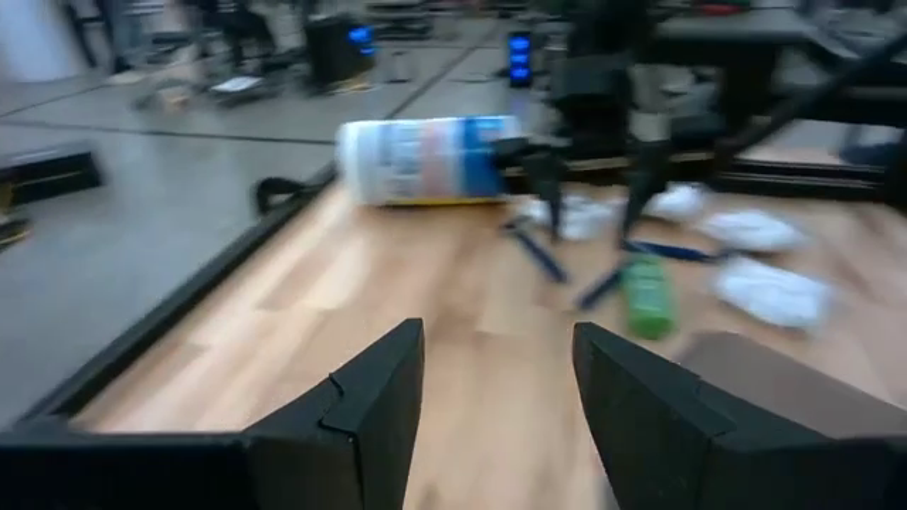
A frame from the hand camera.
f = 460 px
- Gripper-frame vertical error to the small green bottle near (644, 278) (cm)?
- 10 centimeters down
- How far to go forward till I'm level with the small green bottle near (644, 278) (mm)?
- 288 millimeters
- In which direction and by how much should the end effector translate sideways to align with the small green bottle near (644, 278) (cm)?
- 16 centimeters to the right
